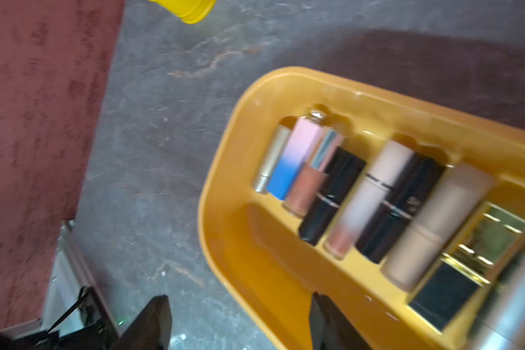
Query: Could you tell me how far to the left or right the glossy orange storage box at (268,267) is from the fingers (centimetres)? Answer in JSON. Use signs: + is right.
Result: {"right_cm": 2.8}
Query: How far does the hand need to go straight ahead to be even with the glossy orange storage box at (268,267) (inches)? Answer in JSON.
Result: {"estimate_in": 4.3}
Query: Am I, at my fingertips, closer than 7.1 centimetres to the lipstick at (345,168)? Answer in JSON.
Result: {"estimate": false}
